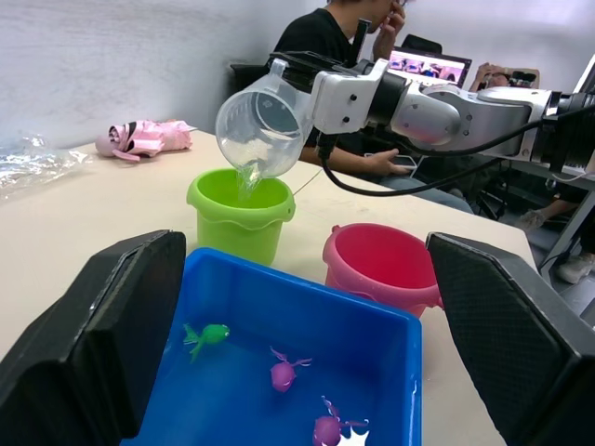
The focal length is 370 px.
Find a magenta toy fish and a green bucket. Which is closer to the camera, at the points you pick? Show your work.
Magenta toy fish: pixel (282, 373), depth ≈ 26.9 cm
Green bucket: pixel (243, 228), depth ≈ 34.9 cm
Compare the depths: 26.9 < 34.9
Answer: magenta toy fish
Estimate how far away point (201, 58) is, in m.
0.887
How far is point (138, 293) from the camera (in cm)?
6.7
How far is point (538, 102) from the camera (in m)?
0.288
